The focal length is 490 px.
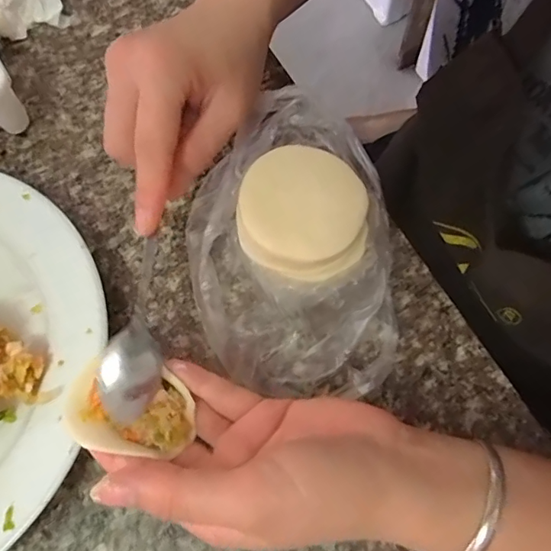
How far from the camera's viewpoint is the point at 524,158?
29.0cm

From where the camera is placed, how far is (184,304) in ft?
0.976

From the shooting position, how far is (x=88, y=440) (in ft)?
0.743

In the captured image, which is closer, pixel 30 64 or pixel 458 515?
pixel 458 515

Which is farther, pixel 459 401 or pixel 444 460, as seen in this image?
pixel 459 401

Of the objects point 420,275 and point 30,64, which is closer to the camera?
point 420,275

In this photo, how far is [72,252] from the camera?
0.934 ft

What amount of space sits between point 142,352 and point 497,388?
0.195 meters

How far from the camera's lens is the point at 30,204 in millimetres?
297

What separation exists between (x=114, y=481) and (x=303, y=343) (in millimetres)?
138

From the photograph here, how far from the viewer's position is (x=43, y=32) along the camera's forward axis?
0.377m

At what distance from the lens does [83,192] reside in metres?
0.327

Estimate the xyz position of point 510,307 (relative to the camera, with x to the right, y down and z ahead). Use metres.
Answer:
(0.152, 0.021, 0.317)

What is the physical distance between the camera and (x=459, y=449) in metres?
0.209

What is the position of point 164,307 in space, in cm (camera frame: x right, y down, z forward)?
(-6.7, 1.9, 29.8)

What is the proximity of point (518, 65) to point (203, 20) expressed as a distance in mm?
164

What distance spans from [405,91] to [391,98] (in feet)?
0.136

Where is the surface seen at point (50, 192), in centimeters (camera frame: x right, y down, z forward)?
(-15.0, -5.5, 32.7)

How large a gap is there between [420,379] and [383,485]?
0.111m

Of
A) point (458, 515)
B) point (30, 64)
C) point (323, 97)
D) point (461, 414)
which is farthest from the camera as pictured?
point (323, 97)

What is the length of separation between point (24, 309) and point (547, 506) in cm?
28.1

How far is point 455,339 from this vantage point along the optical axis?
11.28 inches

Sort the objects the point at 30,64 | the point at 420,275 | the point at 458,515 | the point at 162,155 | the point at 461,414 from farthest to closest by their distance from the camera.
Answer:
the point at 30,64, the point at 420,275, the point at 461,414, the point at 162,155, the point at 458,515
